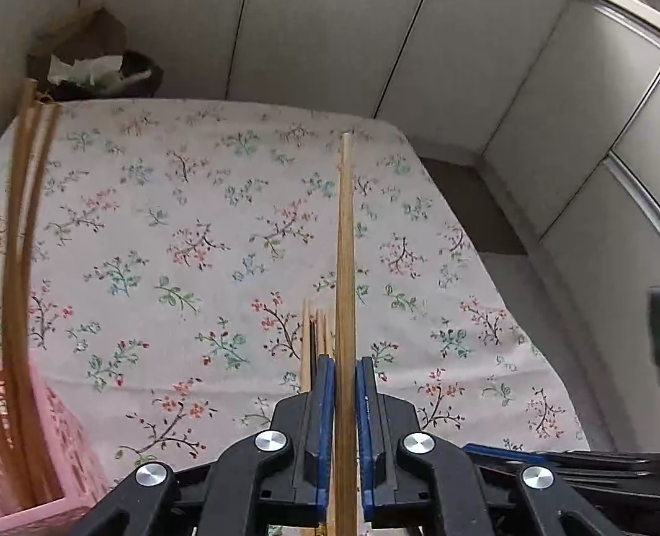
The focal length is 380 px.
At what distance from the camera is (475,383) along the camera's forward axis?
30.7 centimetres

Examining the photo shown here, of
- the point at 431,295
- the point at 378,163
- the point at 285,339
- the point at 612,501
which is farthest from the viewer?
the point at 378,163

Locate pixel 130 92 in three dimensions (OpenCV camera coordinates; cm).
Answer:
(-33.5, -29.4, 52.8)

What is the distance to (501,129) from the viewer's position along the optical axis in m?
1.045

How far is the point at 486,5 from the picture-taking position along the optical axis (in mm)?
733

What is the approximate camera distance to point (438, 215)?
443mm

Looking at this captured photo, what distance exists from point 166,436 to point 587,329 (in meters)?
0.902

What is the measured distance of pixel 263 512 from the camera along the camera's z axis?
0.213ft

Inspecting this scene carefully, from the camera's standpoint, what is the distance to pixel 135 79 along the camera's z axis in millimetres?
524

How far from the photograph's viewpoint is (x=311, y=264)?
1.136 feet

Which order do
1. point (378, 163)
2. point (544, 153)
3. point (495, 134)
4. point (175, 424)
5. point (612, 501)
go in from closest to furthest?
point (612, 501) < point (175, 424) < point (378, 163) < point (544, 153) < point (495, 134)

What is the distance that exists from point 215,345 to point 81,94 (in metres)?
0.486

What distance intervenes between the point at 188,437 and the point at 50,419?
0.115 m

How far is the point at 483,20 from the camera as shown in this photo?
0.767m

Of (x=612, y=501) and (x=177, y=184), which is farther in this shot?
(x=177, y=184)

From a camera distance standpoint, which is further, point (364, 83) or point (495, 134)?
point (495, 134)

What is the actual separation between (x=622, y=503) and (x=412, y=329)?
0.255m

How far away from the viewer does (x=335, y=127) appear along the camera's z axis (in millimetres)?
498

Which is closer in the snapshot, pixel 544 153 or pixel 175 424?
pixel 175 424

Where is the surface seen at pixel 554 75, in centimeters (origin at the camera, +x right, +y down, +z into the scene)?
(59.9, -52.8, 81.2)

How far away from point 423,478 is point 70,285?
0.300 metres

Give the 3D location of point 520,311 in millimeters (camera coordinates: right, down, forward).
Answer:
(463, 104, 848)

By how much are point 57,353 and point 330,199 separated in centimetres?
30.4
